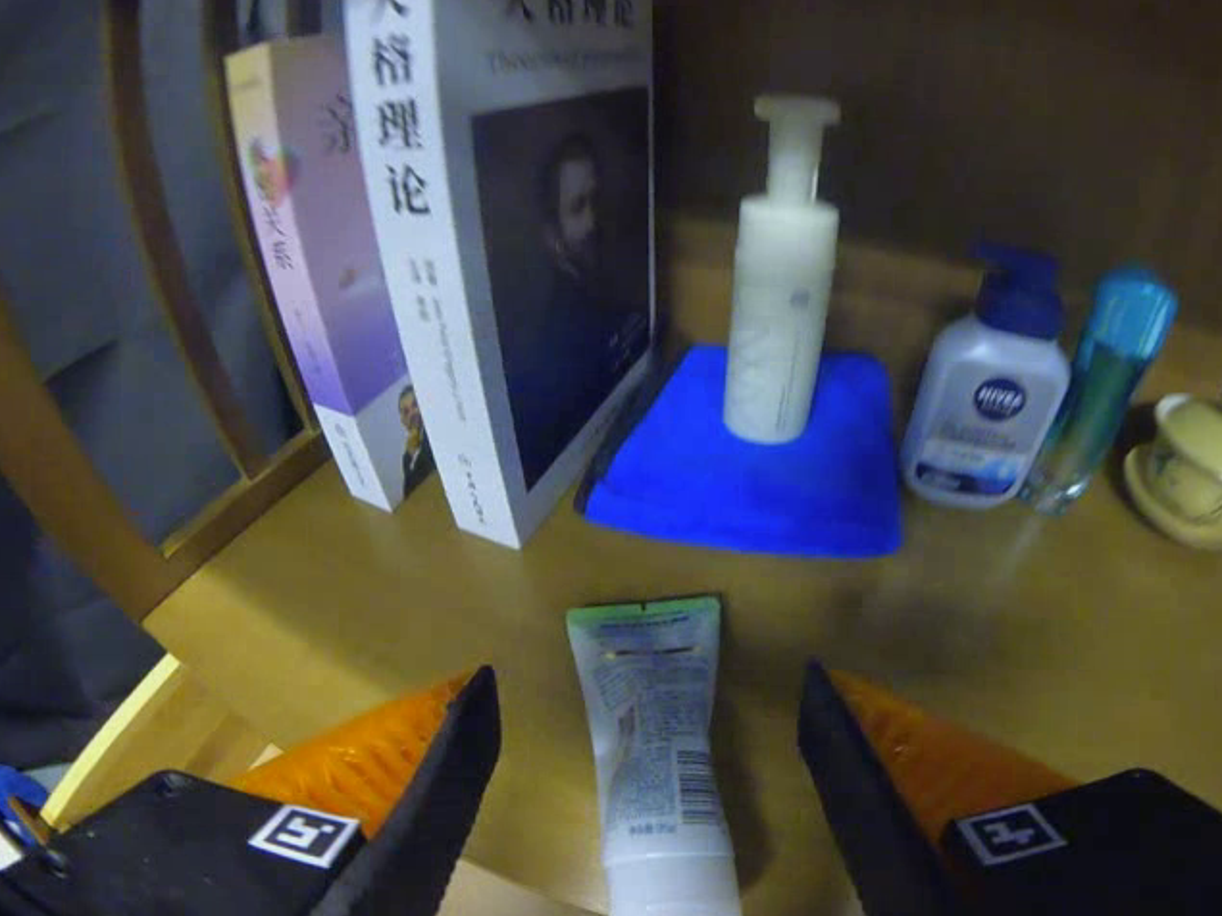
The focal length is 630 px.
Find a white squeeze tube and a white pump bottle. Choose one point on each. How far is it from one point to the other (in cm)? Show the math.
White squeeze tube: at (653, 763), depth ~ 15.6 cm
White pump bottle: at (782, 276), depth ~ 24.0 cm
Gap across the image ~ 18.5 cm
Depth gap = 24.0 - 15.6 = 8.4 cm
Straight-line distance = sqrt(gap across the image**2 + depth gap**2) = sqrt(18.5**2 + 8.4**2) = 20.3 cm
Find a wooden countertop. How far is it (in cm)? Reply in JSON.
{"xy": [1070, 639], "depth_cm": 20.4}
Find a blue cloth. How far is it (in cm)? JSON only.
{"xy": [753, 483], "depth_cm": 26.1}
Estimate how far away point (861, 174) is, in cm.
28.9
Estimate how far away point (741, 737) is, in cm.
18.6
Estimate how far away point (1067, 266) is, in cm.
27.1
